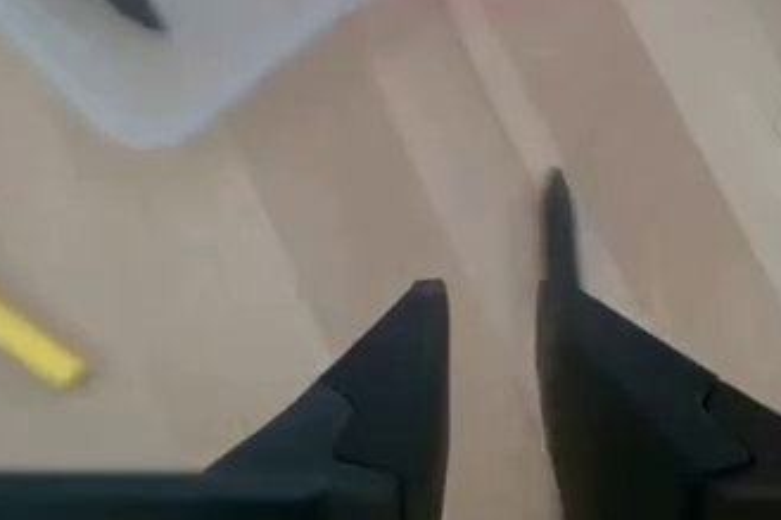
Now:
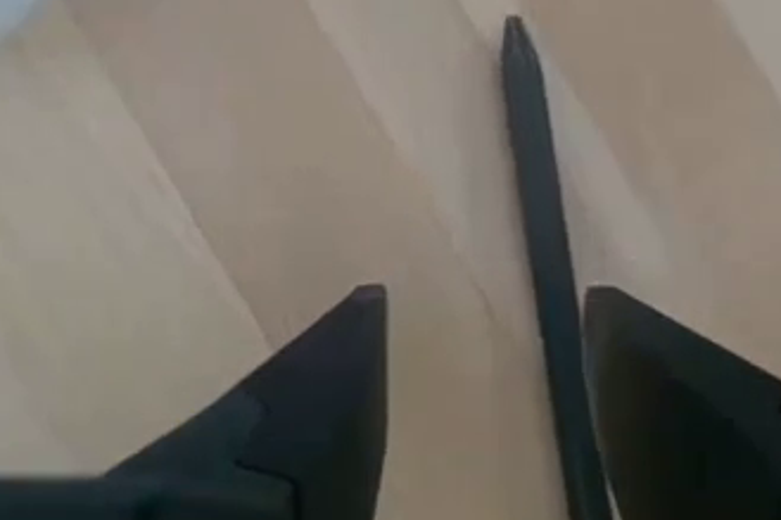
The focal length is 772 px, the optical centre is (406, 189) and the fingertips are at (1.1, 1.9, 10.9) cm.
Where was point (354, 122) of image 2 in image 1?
[429, 232]
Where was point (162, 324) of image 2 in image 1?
[267, 363]
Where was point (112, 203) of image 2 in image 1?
[243, 270]
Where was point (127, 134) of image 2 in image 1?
[259, 221]
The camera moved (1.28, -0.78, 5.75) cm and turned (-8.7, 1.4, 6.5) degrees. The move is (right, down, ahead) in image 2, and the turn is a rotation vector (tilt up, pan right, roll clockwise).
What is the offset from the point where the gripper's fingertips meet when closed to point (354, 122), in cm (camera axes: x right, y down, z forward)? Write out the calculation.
Match in image 1: (429, 232)
Lens distortion: small
With the camera's turn undone = (429, 232) rotated by (8.7, -1.4, -6.5) degrees = (408, 113)
Shift in x = 408 − 354 = 54 px
Pixels from centre = 408 − 406 = 2 px
Depth = (focal length × move right − pixels from centre × move ahead) / shift = (772 × 1.28 − 2 × 5.75) / 54 = (988.16 − 11.5) / 54 = 976.66 / 54 = 18.1 cm
Right of the camera = (x − centre x) × depth / focal length = (354 − 406) × 18.1 / 772 = -1.2 cm
Down from the camera = (y − centre y) × depth / focal length = (122 − 189) × 18.1 / 772 = -1.6 cm
Offset = (right, down, depth) − fingertips = (-1.2, -1.6, 18.1) − (1.1, 1.9, 10.9) = (-2.3, -3.5, 7.2) cm
Would the fingertips close on that exact spot? no
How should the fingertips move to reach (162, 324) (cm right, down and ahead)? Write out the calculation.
Match in image 1: (267, 363)
Lens distortion: small
With the camera's turn undone = (267, 363) rotated by (8.7, -1.4, -6.5) degrees = (265, 259)
Shift in x = 265 − 162 = 103 px
Pixels from centre = 265 − 406 = -141 px
Depth = (focal length × move right − pixels from centre × move ahead) / shift = (772 × 1.28 − (-141) × 5.75) / 103 = (988.16 − (-810.75)) / 103 = 1798.91 / 103 = 17.5 cm
Right of the camera = (x − centre x) × depth / focal length = (162 − 406) × 17.5 / 772 = -5.5 cm
Down from the camera = (y − centre y) × depth / focal length = (324 − 189) × 17.5 / 772 = 3.1 cm
Offset = (right, down, depth) − fingertips = (-5.5, 3.1, 17.5) − (1.1, 1.9, 10.9) = (-6.6, 1.2, 6.6) cm
Would the fingertips close on that exact spot? no
